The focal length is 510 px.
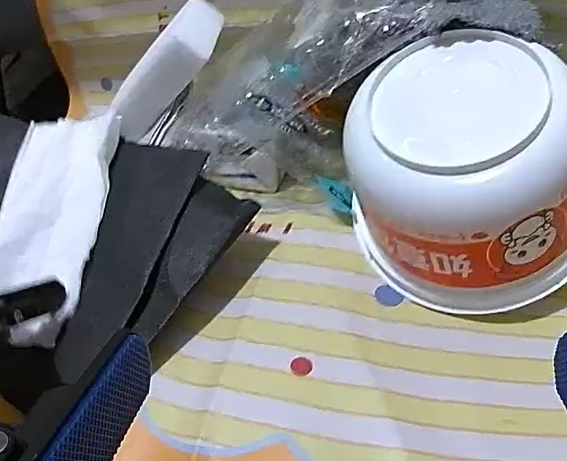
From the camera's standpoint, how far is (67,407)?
0.280 feet

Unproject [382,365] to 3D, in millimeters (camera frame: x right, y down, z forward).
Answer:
(43, 62, 220)

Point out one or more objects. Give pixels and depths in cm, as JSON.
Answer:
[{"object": "upturned bowl", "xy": [469, 160], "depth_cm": 18.5}]

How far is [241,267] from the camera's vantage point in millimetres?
280

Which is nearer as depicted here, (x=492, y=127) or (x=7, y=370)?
(x=492, y=127)

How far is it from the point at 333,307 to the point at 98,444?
0.556 feet

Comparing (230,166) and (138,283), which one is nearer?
(138,283)

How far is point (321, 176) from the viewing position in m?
0.314

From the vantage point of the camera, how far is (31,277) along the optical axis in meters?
0.262

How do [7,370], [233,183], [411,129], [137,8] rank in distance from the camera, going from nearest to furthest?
[411,129] < [7,370] < [233,183] < [137,8]

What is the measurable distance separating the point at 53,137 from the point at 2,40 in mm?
245

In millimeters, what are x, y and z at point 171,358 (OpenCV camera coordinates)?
(-55, 62, 238)

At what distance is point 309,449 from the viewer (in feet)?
0.637

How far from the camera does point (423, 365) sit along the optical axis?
0.721 feet

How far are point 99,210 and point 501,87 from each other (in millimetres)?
221

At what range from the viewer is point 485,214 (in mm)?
186

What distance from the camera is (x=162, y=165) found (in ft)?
0.926

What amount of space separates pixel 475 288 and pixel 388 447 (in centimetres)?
8.3
